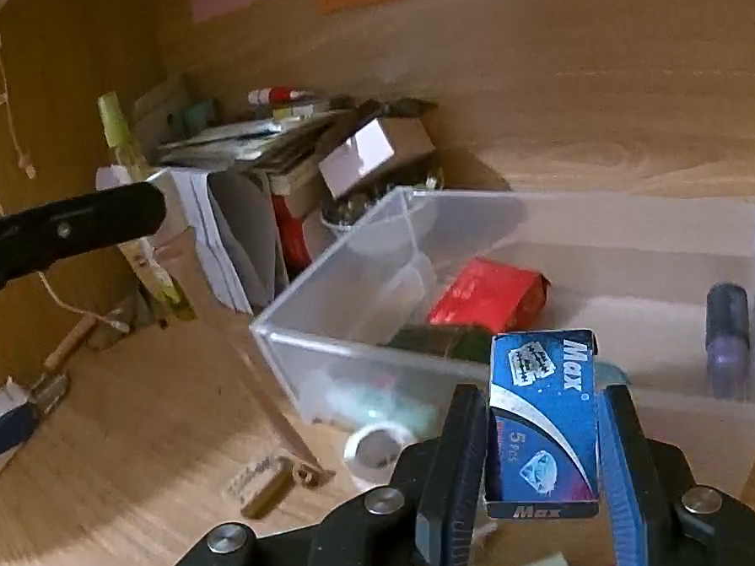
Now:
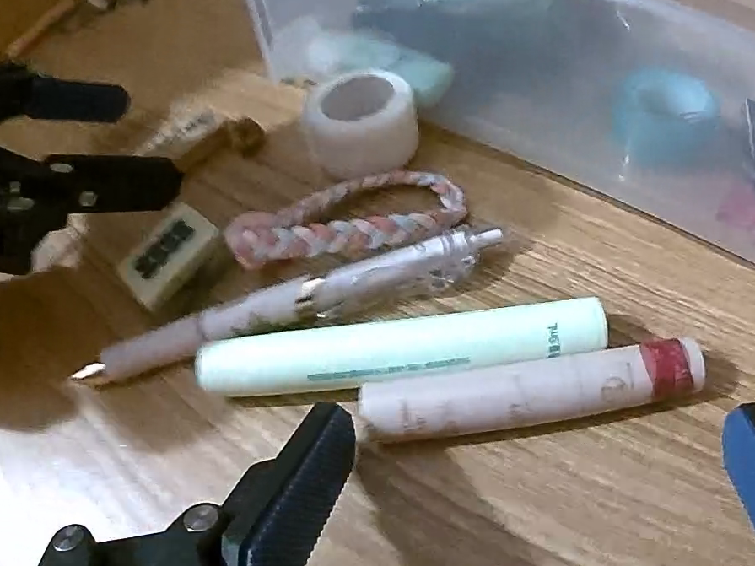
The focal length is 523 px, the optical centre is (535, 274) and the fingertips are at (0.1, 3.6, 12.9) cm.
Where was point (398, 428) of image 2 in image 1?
out of view
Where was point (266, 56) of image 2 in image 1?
[295, 402]
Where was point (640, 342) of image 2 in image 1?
out of view
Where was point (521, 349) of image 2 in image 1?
out of view
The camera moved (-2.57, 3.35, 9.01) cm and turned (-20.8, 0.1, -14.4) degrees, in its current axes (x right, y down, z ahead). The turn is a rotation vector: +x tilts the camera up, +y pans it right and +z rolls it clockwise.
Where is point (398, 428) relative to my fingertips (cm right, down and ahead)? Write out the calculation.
Match in image 1: out of view, so can't triangulate
Depth by eye ≈ 11.4 cm
Right of the camera ≈ -3.2 cm
Down from the camera ≈ 3.5 cm
From the fingertips = (right, down, depth) - fingertips = (-3.2, 3.5, 11.4) - (0.1, 3.6, 12.9) = (-3.3, -0.1, -1.5) cm
If I closed now, would that point be between the fingertips? maybe
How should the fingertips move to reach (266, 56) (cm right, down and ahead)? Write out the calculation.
Match in image 1: (295, 402)
Lens distortion: too large to triangulate
Depth by eye ≈ 19.6 cm
Right of the camera ≈ -12.0 cm
Down from the camera ≈ -9.8 cm
From the fingertips = (right, down, depth) - fingertips = (-12.0, -9.8, 19.6) - (0.1, 3.6, 12.9) = (-12.1, -13.4, 6.7) cm
If I closed now, would that point be between the fingertips? no
